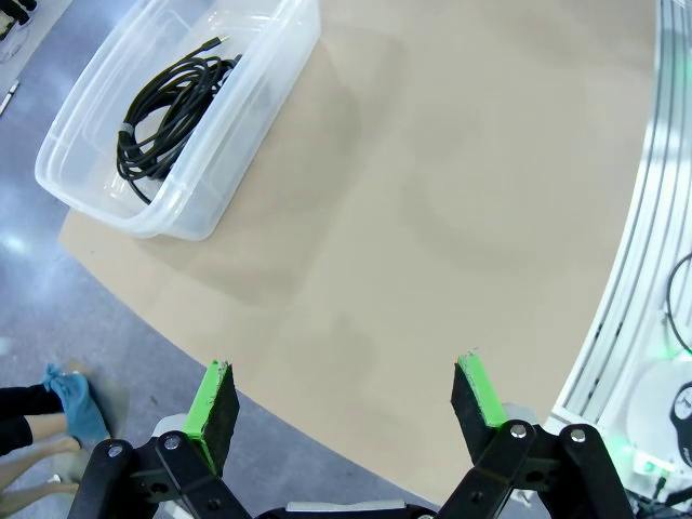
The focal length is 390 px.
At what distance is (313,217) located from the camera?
0.37 m

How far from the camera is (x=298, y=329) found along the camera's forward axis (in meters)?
0.35

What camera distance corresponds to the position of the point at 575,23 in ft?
1.21

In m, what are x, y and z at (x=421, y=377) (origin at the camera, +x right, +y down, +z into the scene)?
(0.066, 0.097, 0.326)

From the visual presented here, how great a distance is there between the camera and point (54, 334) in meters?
1.45

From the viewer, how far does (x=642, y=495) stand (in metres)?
0.35

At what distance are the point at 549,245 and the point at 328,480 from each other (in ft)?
3.60

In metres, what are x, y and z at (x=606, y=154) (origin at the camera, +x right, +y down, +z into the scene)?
(0.274, -0.118, 0.335)

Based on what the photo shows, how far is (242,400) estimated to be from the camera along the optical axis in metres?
1.22

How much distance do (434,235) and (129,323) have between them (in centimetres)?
142.0

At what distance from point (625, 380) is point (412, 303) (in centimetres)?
34.9

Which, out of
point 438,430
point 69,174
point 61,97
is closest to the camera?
point 438,430

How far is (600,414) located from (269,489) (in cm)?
109.3

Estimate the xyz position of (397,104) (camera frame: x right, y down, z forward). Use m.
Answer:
(0.055, -0.168, 0.379)

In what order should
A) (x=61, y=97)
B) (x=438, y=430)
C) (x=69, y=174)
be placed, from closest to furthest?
1. (x=438, y=430)
2. (x=69, y=174)
3. (x=61, y=97)

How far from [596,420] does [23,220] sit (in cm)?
248.8

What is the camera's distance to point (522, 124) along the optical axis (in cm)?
35.5

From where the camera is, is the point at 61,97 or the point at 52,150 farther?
the point at 61,97

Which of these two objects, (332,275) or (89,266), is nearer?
(332,275)

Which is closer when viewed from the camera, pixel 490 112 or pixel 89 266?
pixel 490 112

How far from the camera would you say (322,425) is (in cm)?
33.1

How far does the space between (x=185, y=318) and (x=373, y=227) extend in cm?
20.7

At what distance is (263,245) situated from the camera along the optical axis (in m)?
0.37
